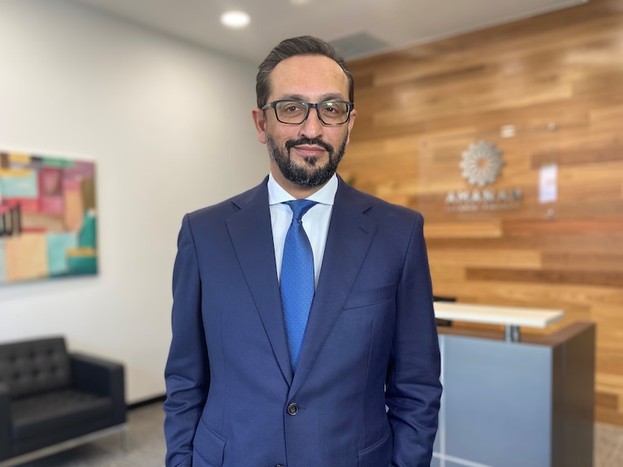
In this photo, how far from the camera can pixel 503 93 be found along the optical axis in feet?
16.1

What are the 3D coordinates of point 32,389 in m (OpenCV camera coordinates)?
(-1.99, 1.11, 3.69)

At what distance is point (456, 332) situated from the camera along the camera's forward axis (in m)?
2.59

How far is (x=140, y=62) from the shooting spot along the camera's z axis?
188 inches

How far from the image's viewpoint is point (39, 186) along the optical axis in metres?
4.01

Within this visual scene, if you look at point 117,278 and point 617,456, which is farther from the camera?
point 117,278

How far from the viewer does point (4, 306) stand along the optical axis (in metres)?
3.82

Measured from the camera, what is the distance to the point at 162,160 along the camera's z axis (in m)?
4.96

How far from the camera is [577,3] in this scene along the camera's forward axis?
14.4 ft

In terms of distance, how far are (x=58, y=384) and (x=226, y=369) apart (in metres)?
3.19

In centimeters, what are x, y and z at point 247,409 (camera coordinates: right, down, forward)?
(-15, 41, 120)

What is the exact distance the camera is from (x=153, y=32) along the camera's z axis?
489 centimetres

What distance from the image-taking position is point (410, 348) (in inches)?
51.0

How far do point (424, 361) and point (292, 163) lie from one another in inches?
23.2

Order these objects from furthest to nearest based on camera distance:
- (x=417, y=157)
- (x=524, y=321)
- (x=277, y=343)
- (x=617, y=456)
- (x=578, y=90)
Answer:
(x=417, y=157) > (x=578, y=90) > (x=617, y=456) > (x=524, y=321) > (x=277, y=343)

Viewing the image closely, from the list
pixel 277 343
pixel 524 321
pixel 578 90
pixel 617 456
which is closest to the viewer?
pixel 277 343

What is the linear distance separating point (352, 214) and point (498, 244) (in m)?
4.00

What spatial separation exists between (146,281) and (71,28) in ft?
7.36

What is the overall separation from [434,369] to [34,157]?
3.73 m

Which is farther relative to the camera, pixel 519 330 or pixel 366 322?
pixel 519 330

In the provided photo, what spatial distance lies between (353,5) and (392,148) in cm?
176

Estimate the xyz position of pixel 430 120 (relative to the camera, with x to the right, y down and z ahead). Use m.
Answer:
(1.25, -1.18, 5.39)

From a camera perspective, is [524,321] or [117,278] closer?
[524,321]
